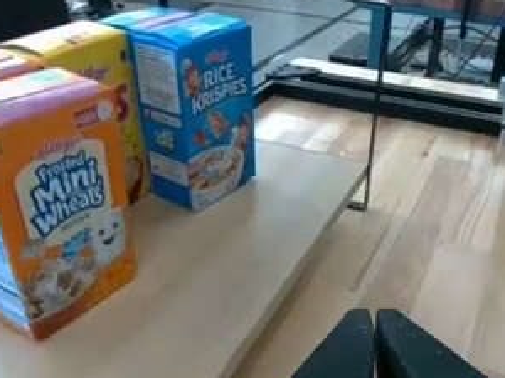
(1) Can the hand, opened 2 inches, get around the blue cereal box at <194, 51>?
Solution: No
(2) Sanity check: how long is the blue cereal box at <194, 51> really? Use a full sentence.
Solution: The span of the blue cereal box at <194, 51> along its longest direction is 5.2 inches.
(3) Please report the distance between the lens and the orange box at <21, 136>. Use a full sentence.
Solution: The distance between the lens and the orange box at <21, 136> is 9.5 inches.
